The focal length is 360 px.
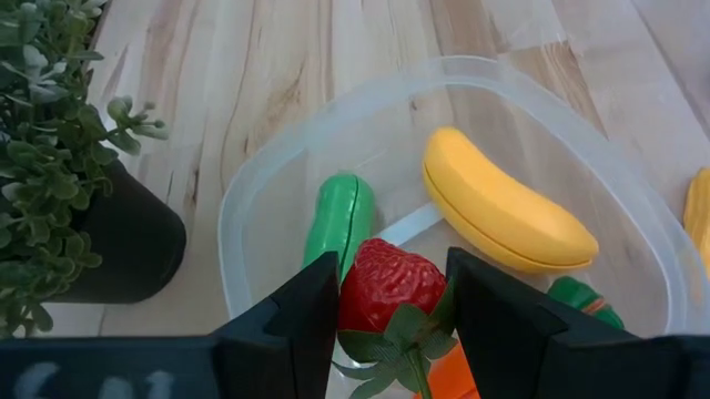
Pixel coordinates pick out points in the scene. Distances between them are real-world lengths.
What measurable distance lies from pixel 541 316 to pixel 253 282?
0.585 feet

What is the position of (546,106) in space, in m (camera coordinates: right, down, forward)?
(0.087, -0.045, 0.166)

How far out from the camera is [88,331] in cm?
22.3

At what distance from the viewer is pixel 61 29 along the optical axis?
0.389 feet

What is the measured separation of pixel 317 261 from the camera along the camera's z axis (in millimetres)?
98

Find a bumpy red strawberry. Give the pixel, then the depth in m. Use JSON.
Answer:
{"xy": [386, 290], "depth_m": 0.095}

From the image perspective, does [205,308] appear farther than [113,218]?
Yes

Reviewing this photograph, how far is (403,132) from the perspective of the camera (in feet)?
0.763

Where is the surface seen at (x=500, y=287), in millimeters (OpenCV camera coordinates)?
(31, 18, 78)

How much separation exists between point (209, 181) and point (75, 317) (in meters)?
0.120

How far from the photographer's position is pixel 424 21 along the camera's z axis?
10.62 inches

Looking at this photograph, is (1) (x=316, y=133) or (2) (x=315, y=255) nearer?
(2) (x=315, y=255)

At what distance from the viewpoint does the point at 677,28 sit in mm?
218

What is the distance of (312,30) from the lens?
29.5 cm

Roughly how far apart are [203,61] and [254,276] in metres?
0.207

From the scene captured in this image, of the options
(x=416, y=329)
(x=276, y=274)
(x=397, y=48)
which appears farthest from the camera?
(x=397, y=48)

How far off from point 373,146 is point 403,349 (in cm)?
15.9

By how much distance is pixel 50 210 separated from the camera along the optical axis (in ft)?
0.366

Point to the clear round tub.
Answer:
[266, 190]
